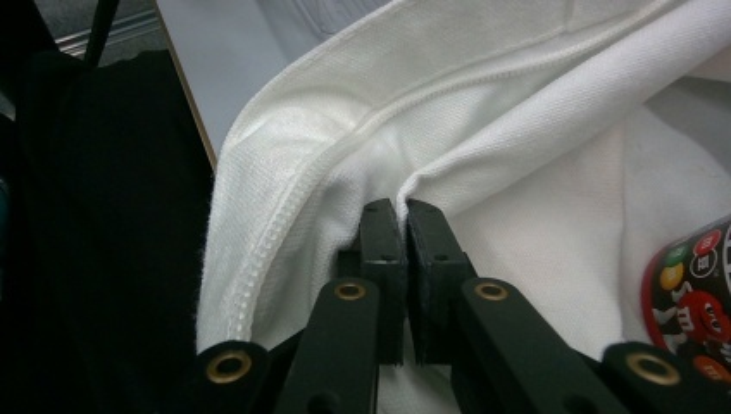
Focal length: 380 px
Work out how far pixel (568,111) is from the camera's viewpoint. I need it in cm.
Maybe 11.9 cm.
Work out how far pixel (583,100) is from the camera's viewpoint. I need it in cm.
Maybe 12.0 cm.
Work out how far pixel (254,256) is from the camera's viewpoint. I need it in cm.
Maybe 8.9 cm.
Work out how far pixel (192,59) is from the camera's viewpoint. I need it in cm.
Maybe 19.0 cm.
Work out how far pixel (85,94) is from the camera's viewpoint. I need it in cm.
Maybe 23.1 cm.
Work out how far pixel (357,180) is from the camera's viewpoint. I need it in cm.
Maybe 11.4 cm.
